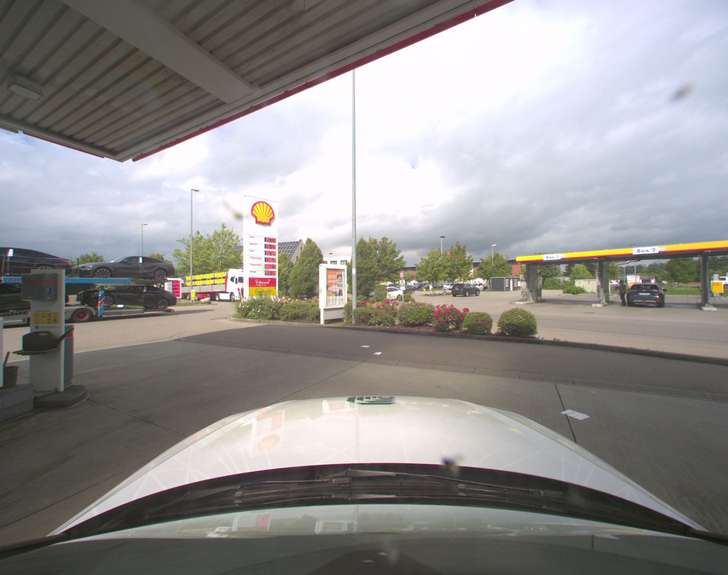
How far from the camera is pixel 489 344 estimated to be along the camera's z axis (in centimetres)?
765

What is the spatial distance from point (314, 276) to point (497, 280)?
32.6 meters

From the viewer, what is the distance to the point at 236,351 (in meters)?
7.78

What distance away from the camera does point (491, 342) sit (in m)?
7.93

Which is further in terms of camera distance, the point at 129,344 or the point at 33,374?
the point at 129,344

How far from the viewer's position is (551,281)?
70.2 metres

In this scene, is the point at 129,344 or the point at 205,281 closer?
the point at 129,344

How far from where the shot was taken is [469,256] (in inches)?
1702

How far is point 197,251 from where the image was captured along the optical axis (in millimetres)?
70136

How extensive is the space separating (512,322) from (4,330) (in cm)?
964

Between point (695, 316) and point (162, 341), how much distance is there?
75.3 ft

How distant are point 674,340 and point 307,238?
31.1m

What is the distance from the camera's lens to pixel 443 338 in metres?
8.66

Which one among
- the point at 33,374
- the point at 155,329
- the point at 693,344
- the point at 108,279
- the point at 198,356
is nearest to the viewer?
the point at 33,374

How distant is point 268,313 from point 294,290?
765 inches

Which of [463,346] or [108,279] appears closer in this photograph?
[463,346]

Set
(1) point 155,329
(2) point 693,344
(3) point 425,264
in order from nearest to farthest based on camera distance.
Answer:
(2) point 693,344 → (1) point 155,329 → (3) point 425,264

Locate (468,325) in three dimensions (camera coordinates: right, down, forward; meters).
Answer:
(3.19, 1.15, 8.93)

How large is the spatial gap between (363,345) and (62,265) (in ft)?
54.1

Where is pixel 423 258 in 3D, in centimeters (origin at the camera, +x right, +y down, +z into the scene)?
(836, -403, 4106)

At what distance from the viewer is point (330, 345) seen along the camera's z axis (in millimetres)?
8016

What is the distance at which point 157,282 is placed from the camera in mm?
18157

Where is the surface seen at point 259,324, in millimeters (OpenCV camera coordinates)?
(-4821, 1671, 13655)
